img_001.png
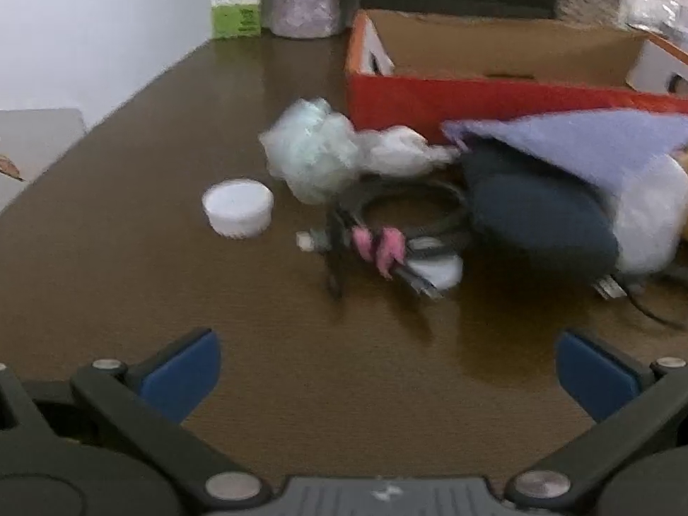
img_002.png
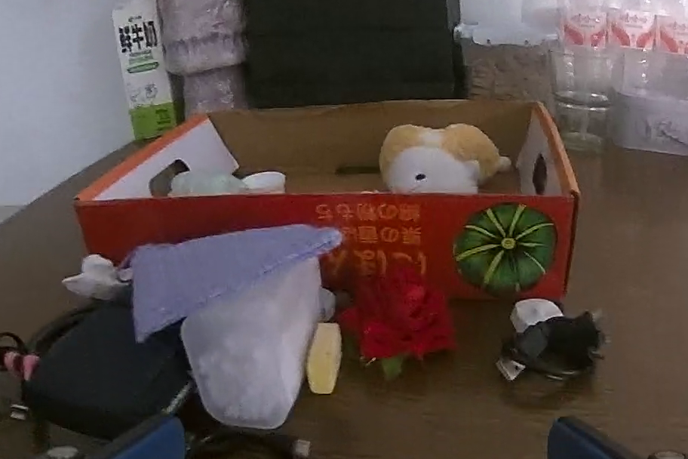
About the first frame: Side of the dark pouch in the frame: right.
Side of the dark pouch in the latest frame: left.
